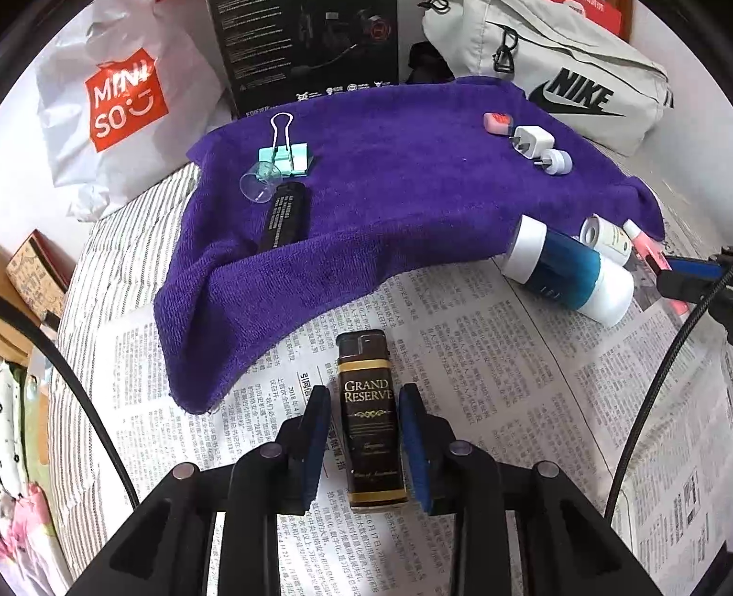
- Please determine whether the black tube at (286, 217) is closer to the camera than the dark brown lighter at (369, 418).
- No
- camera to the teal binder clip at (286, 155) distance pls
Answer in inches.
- ~8.0 in
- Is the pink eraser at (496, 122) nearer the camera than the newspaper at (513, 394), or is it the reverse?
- The newspaper
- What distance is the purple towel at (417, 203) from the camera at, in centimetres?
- ~18.4 cm
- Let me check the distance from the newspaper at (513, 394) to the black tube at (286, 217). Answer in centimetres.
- ~15.6 cm
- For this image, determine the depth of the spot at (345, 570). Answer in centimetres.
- ~7.9 cm
